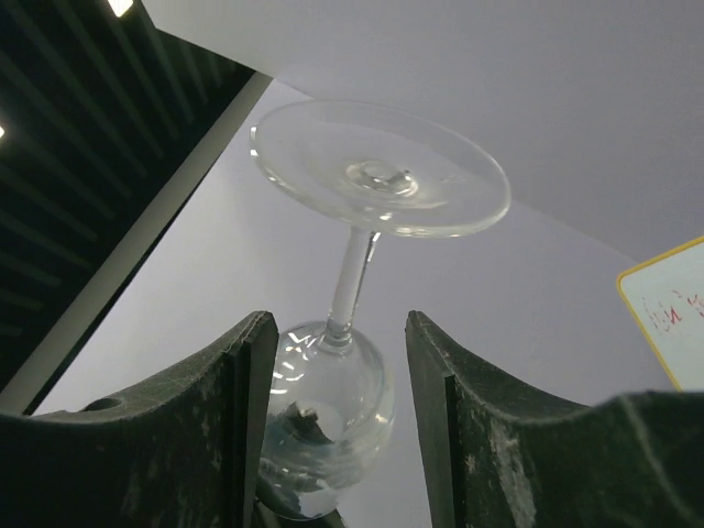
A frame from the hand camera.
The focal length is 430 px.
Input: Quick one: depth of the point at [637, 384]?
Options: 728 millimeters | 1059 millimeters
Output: 728 millimeters
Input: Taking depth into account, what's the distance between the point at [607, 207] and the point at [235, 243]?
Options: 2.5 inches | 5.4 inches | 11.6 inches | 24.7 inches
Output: 24.7 inches
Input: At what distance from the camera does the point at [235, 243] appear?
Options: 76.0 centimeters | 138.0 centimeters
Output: 76.0 centimeters
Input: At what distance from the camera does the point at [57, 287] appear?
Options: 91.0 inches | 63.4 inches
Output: 91.0 inches
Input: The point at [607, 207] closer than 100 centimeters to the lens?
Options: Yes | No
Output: Yes
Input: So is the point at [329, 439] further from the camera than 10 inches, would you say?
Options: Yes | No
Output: No
